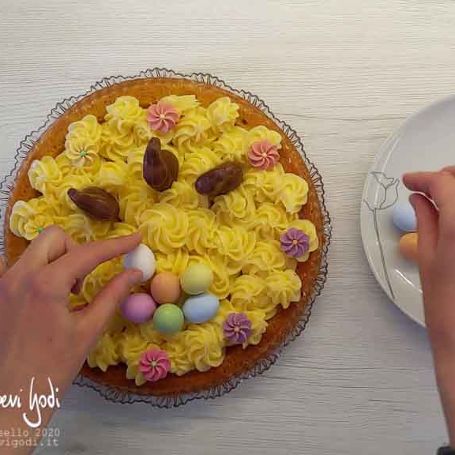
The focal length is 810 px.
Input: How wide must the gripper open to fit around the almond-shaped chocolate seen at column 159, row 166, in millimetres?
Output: 27
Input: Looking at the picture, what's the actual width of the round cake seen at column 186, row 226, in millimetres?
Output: 245
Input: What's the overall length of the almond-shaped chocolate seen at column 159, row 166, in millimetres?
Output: 39
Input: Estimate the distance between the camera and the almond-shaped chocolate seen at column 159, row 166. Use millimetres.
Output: 586
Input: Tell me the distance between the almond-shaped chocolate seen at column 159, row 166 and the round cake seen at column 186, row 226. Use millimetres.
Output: 55
